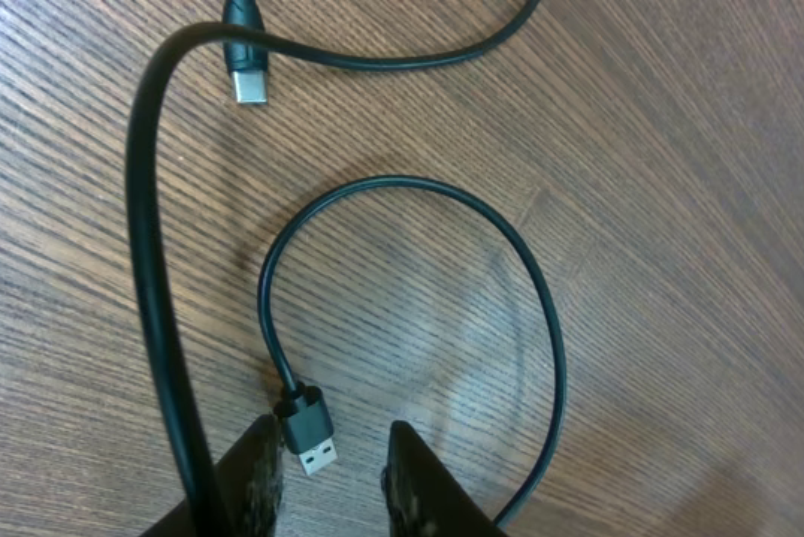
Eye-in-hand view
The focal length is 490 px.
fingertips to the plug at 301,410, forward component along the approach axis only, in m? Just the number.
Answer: 0.038
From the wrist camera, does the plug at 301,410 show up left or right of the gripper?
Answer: left
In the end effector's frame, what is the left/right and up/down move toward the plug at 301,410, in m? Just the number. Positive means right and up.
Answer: -0.010, -0.026
